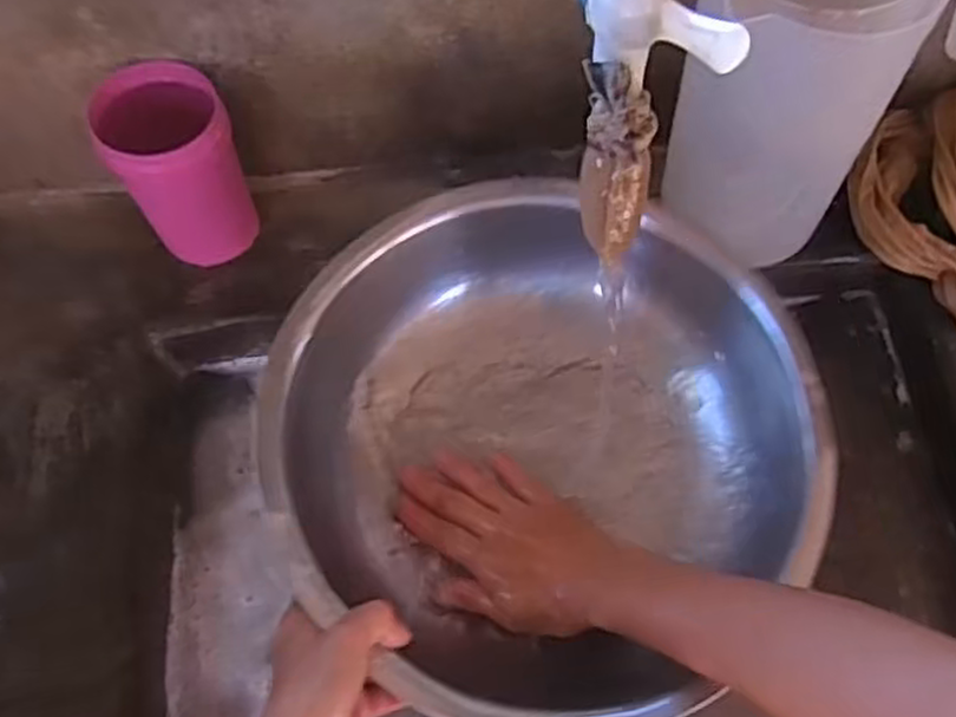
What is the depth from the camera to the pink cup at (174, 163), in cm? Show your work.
Edges: (127, 65), (233, 260)
True size across the view ≈ 16.4 cm
Apparent size = √((233 − 127)² + (260 − 65)²) = 222 px
Focal length ≈ 860 px
Distance from the camera = focal length × true size / apparent size = 860 × 16.4 / 222 = 63.5 cm
